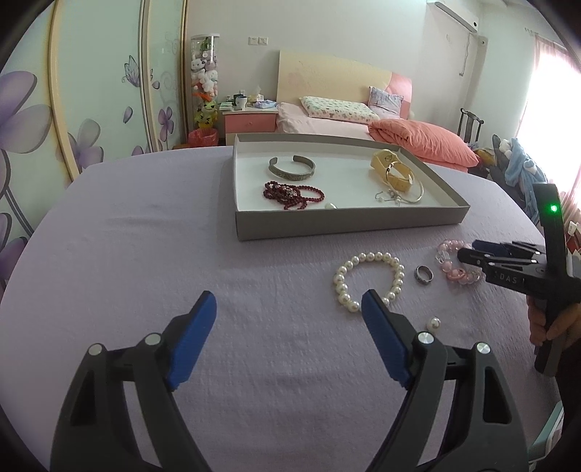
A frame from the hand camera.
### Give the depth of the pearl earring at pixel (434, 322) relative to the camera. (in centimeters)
15.0 centimeters

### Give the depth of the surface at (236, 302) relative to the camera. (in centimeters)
16.3 centimeters

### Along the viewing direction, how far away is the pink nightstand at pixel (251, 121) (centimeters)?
168.1 centimeters

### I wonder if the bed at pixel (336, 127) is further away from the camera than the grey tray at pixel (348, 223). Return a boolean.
true

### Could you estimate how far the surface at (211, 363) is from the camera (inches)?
5.0 inches

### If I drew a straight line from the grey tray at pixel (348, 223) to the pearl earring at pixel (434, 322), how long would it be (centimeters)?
12.7 centimeters

